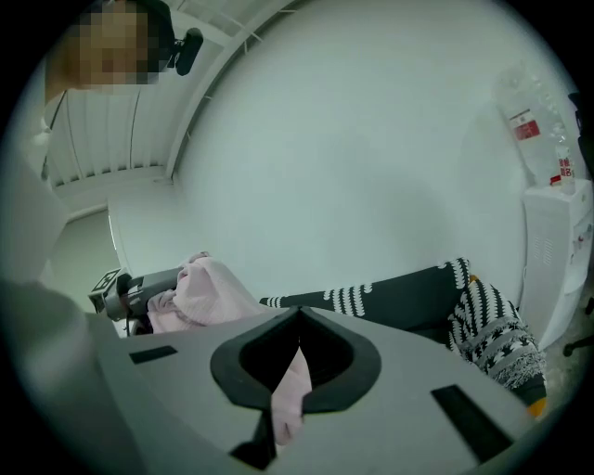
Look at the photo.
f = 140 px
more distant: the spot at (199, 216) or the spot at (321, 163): The spot at (199, 216)
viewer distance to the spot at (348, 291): 76.4 centimetres
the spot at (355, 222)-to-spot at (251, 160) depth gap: 24.4 centimetres
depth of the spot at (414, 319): 51.7 centimetres
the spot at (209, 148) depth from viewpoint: 118.0 centimetres
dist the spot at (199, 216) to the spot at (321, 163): 167.3 centimetres
